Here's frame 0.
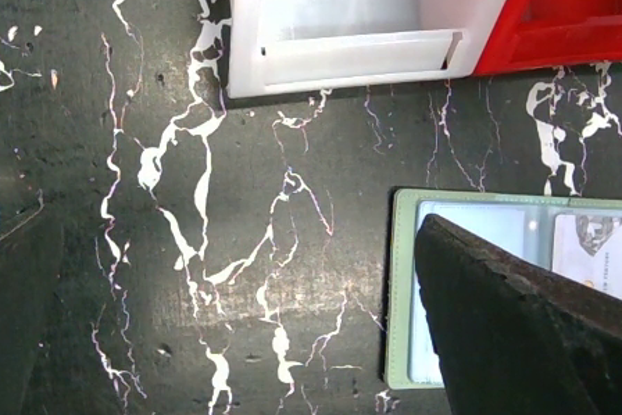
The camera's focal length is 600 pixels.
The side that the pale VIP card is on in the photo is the right.
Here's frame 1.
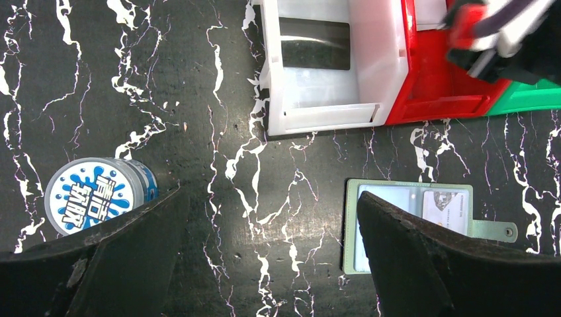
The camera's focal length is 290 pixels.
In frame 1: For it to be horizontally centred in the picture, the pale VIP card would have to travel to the left.
